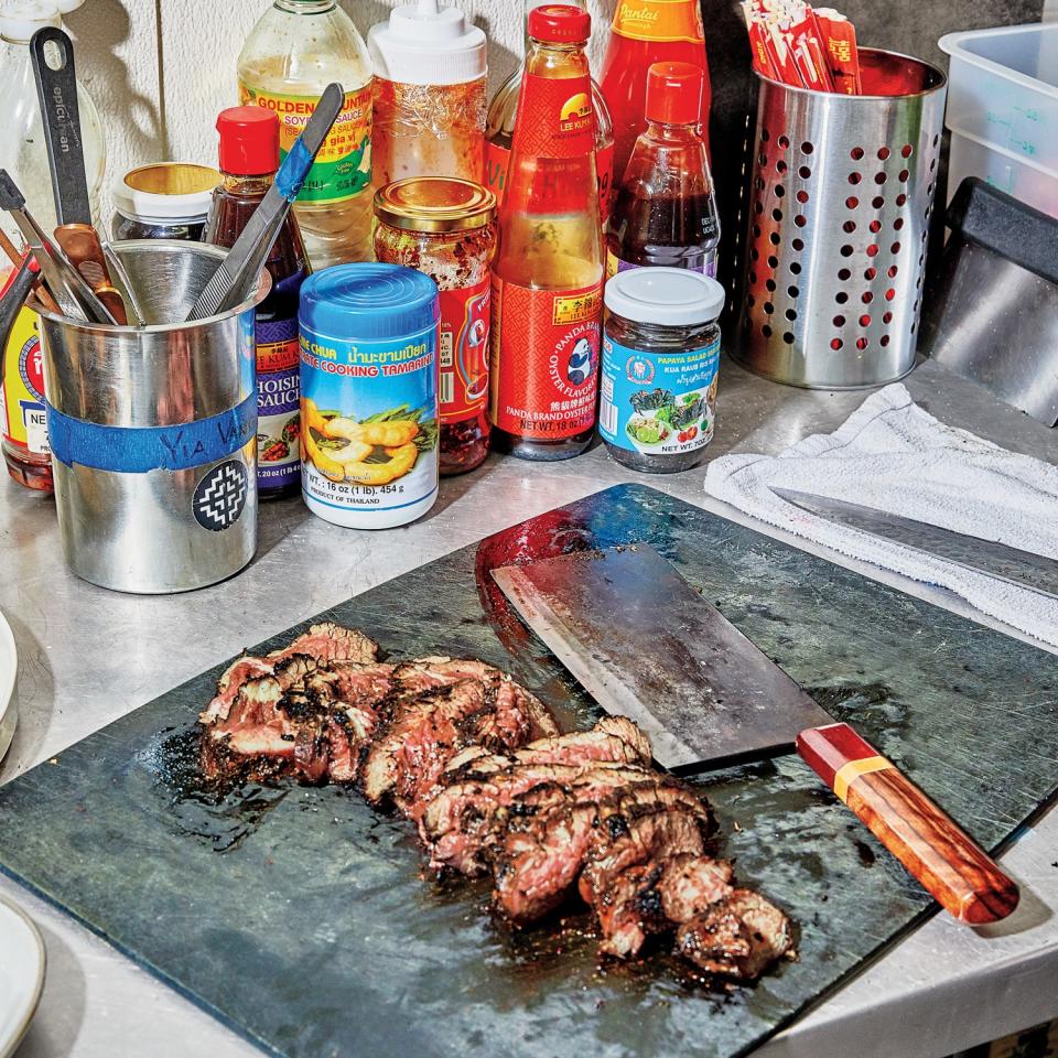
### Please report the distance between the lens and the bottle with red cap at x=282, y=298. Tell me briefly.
It's about 1.097 m away.

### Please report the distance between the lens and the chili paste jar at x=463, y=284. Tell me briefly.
It's about 1.129 m away.

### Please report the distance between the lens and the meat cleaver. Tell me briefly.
It's about 0.984 m away.

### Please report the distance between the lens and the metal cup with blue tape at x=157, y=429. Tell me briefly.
It's about 1.013 m away.

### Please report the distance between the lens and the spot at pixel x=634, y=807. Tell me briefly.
It's about 0.895 m away.

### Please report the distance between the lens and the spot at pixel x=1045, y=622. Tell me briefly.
It's about 1.063 m away.

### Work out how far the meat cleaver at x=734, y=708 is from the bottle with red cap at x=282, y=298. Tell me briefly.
approx 0.303 m

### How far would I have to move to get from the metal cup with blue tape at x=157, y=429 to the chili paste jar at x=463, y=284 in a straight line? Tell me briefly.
The distance is about 0.193 m.

